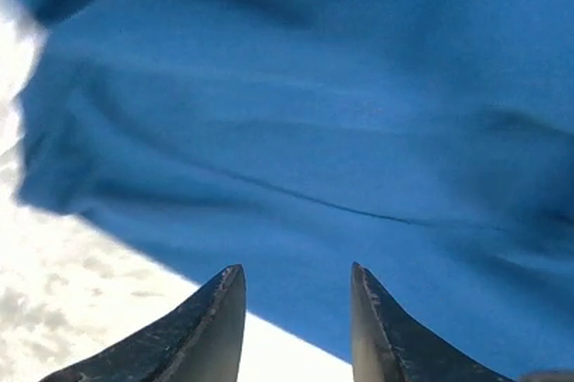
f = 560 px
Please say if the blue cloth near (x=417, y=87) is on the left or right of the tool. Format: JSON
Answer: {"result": "right"}
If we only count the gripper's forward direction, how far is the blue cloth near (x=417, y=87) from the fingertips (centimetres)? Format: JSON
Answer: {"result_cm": 6.9}
